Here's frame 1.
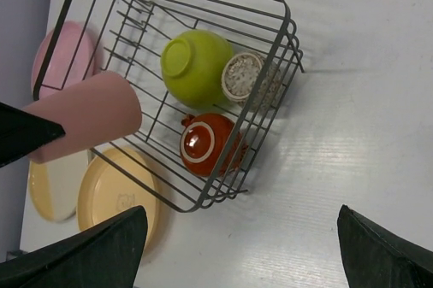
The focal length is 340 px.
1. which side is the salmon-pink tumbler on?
Left
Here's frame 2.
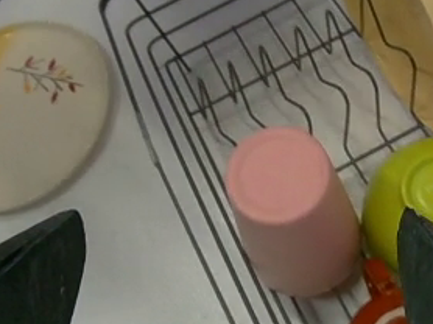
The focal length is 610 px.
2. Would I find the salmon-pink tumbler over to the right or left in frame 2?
Right
